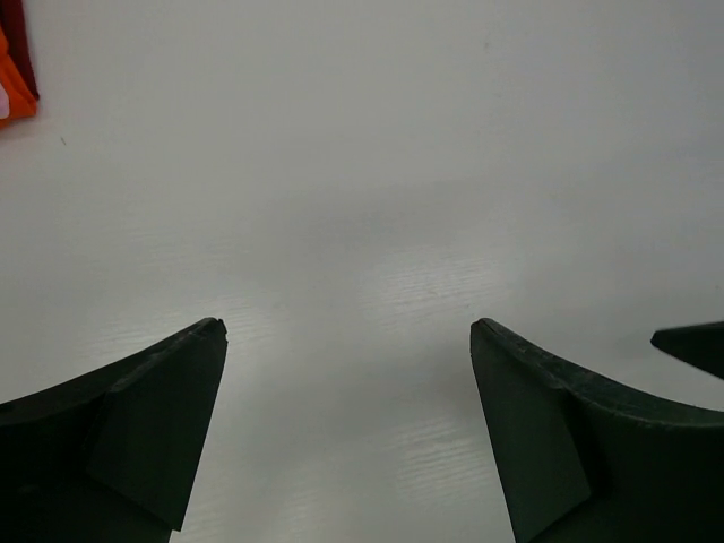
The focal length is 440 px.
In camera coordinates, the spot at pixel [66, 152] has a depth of 12.8 inches.
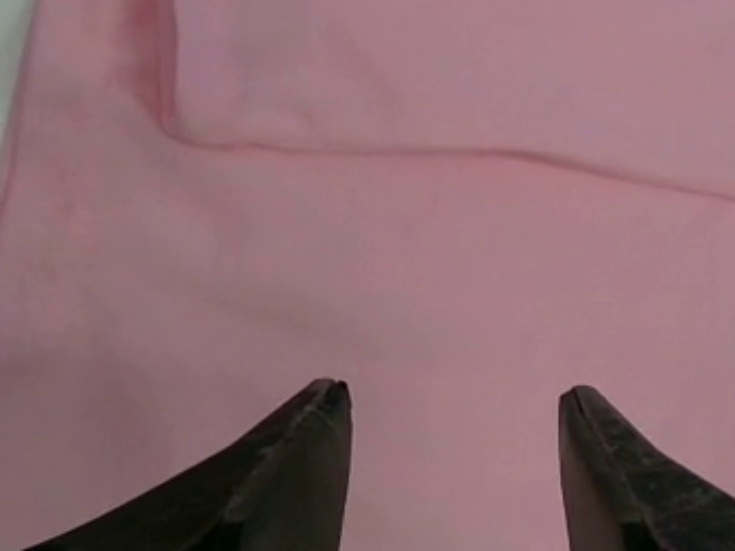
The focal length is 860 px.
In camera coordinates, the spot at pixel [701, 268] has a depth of 12.4 inches.
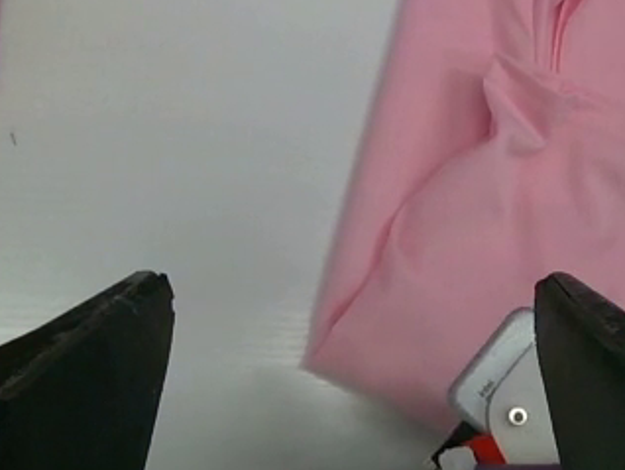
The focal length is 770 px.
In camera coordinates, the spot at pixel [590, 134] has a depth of 18.1 inches.
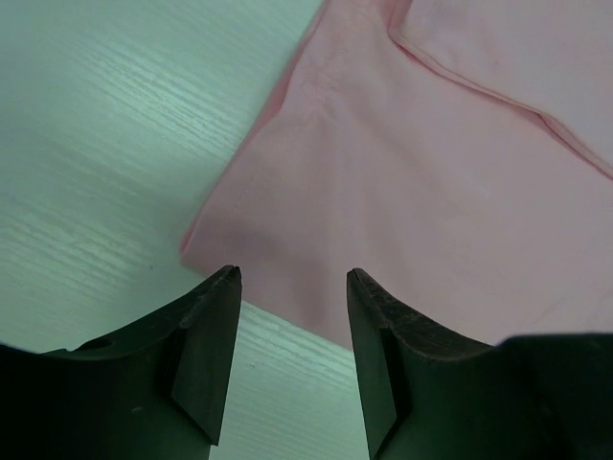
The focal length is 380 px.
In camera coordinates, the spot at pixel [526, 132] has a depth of 8.8 inches.
